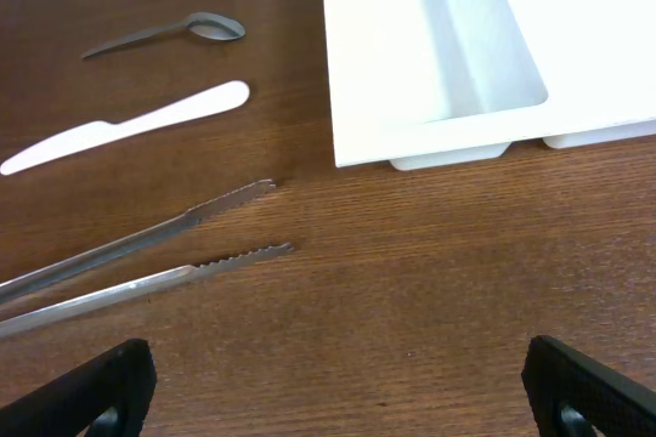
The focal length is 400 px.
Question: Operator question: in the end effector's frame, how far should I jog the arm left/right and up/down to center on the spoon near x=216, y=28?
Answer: 0.092 m to the left, 0.072 m up

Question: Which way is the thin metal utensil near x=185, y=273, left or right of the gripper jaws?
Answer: left

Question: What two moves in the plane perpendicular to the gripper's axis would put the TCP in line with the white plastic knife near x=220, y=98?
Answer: 0.079 m to the left, 0.030 m up

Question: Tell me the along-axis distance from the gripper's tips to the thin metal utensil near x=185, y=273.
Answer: 0.099 m

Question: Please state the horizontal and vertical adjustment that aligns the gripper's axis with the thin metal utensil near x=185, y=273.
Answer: 0.080 m to the left, 0.042 m down

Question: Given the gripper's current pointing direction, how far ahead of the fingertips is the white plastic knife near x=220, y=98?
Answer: 0.193 m

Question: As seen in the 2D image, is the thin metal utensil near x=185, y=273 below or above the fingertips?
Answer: above

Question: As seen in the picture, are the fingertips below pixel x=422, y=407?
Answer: no

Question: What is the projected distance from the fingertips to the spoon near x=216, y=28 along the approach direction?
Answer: 0.250 m

